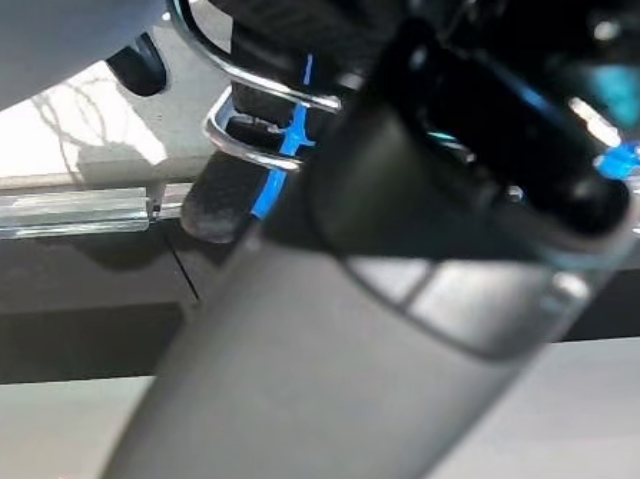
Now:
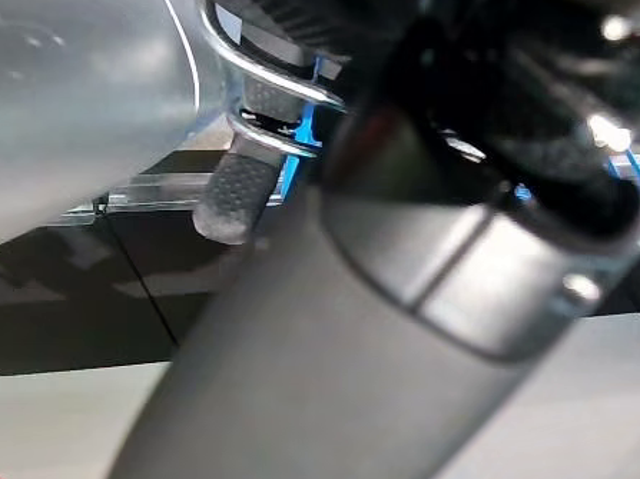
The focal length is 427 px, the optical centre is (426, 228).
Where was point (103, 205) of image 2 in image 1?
[156, 212]
